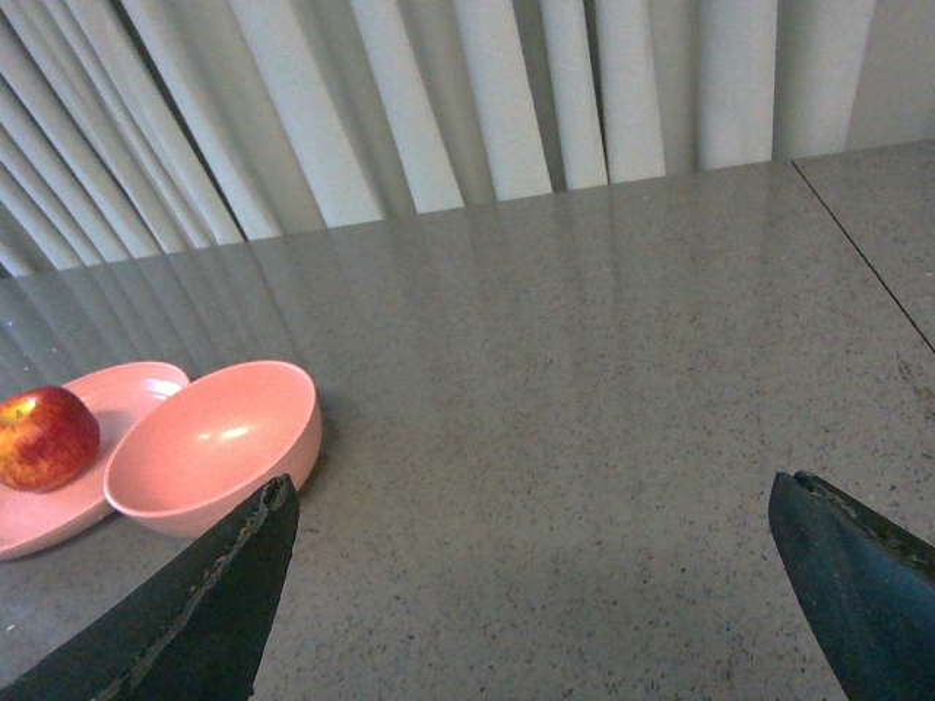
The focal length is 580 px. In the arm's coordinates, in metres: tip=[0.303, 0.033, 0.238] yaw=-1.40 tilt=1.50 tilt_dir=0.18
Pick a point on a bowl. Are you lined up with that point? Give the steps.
Bowl: pixel (241, 427)
Spot straight below the gripper: below the image
Gap right in the image ≈ -0.219 m
Gap up in the image ≈ 0.256 m
Image right, in the arm's axes = (cos(yaw), sin(yaw)) = (cos(-1.40), sin(-1.40)) = (0.170, -0.985)
Image up, in the arm's axes = (-sin(yaw), cos(yaw)) = (0.985, 0.170)
Move = gap right * image right + gap up * image up = -0.219 * (0.170, -0.985) + 0.256 * (0.985, 0.170) = (0.215, 0.259) m
Target = tip + move = (0.303, 0.033) + (0.215, 0.259) = (0.518, 0.292) m
Distance to move = sqrt(0.215^2 + 0.259^2) = 0.337 m
Lined up (within 0.02 m)? 0.337 >= 0.02, so no
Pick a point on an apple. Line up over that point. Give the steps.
Apple: pixel (50, 434)
Spot straight below the gripper: below the image
Gap right in the image ≈ -0.348 m
Gap up in the image ≈ 0.243 m
Image right, in the arm's axes = (cos(yaw), sin(yaw)) = (cos(-1.40), sin(-1.40)) = (0.170, -0.985)
Image up, in the arm's axes = (-sin(yaw), cos(yaw)) = (0.985, 0.170)
Move = gap right * image right + gap up * image up = -0.348 * (0.170, -0.985) + 0.243 * (0.985, 0.170) = (0.180, 0.384) m
Target = tip + move = (0.303, 0.033) + (0.180, 0.384) = (0.483, 0.417) m
Distance to move = sqrt(0.180^2 + 0.384^2) = 0.424 m
Lined up already (within 0.02 m)? 0.424 >= 0.02, so no
